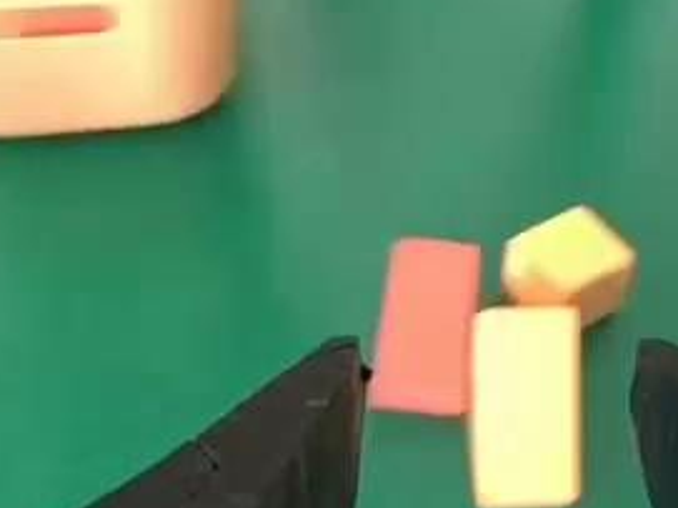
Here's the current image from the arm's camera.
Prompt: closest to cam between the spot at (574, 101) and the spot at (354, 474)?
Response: spot at (354, 474)

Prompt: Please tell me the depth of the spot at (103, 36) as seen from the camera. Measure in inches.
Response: 11.9

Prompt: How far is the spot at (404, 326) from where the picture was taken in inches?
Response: 10.4

